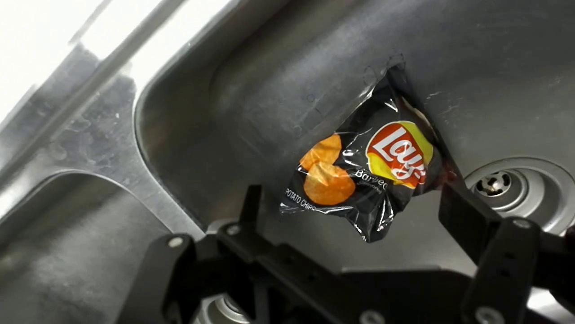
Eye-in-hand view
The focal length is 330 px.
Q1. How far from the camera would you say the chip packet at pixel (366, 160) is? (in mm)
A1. 268 millimeters

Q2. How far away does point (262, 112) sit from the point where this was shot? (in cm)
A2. 30.9 centimeters

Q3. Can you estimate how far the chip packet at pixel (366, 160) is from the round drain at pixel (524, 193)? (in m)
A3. 0.197 meters

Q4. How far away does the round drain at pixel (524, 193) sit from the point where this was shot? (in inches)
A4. 13.4 inches

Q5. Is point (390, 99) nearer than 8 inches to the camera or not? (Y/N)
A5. N

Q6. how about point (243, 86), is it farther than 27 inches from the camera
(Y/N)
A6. N

